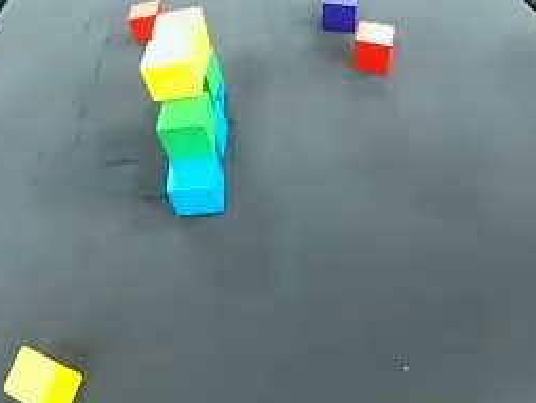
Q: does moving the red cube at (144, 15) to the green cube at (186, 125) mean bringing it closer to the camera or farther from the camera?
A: closer
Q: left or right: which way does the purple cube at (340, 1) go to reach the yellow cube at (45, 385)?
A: left
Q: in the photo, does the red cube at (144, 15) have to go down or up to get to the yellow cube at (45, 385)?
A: down
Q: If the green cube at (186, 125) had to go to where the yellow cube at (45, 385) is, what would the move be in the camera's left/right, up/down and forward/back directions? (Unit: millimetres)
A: 78 left, then 149 down, then 25 back
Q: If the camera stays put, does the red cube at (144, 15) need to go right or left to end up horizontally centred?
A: right
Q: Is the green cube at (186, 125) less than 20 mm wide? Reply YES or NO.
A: NO.
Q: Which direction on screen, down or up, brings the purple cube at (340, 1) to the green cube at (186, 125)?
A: down
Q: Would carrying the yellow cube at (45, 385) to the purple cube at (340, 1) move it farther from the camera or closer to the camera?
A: farther
